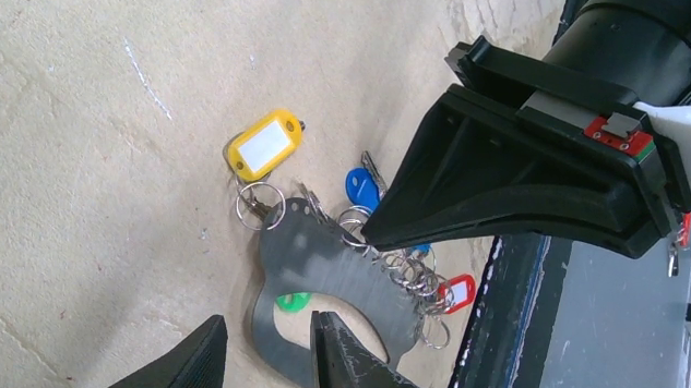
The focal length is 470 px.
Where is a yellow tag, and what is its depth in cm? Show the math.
Position in the image: (267, 142)
Endpoints: (251, 127), (279, 161)
Size in pixels = sqrt((279 - 251)^2 + (161 - 127)^2) = 44 px
Actual size ≈ 2.2 cm
Distance from the camera = focal length * actual size / size in pixels = 470 * 2.2 / 44 = 23.5 cm
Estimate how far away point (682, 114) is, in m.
0.14
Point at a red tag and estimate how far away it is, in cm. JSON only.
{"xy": [461, 285], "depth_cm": 33.9}
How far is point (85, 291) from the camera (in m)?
0.18
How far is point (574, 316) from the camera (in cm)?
44.9
